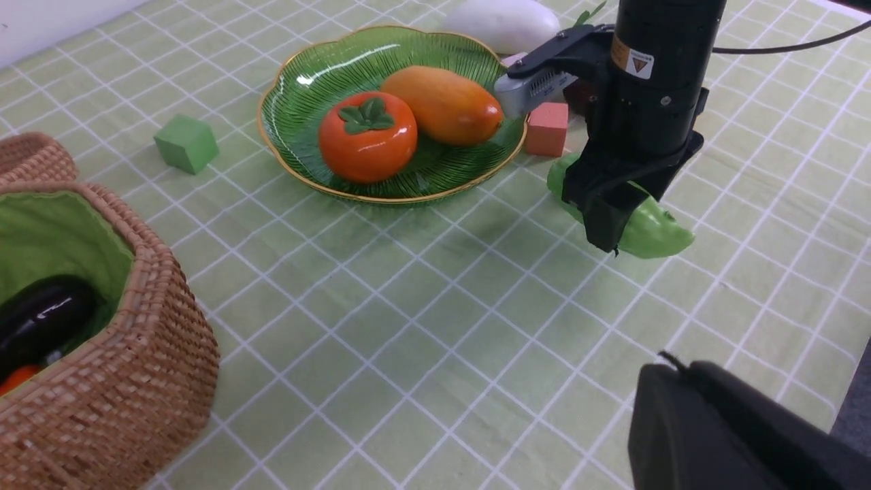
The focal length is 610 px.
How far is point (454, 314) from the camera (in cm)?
48.1
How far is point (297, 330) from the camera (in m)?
0.467
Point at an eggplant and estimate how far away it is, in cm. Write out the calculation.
Position in the image: (46, 314)
Edge pixels: (16, 293), (58, 348)
Apparent span = sqrt((58 - 16)^2 + (348 - 293)^2) = 69 px
Actual span ≈ 4.2 cm
Depth = focal length * actual span / apparent span = 610 * 4.2 / 69 = 37.1 cm
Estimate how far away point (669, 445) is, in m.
0.090
